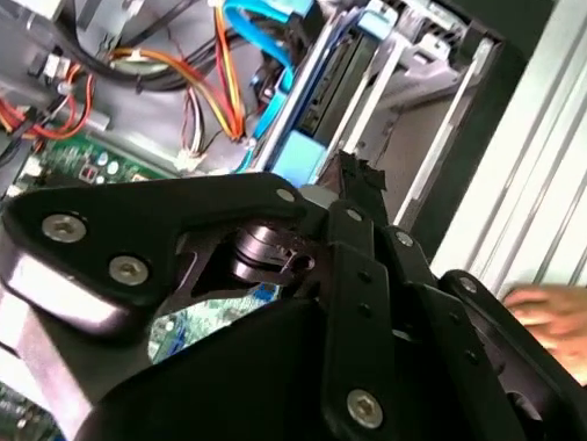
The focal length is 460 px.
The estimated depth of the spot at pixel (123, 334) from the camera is 0.071 metres.
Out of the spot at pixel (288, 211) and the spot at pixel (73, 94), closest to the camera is the spot at pixel (288, 211).
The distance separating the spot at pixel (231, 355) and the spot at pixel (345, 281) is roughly 0.027 metres.
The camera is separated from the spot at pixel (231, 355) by 0.072 metres.
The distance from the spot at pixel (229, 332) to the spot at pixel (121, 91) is 0.339 metres.
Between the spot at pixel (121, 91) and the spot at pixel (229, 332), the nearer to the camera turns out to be the spot at pixel (229, 332).
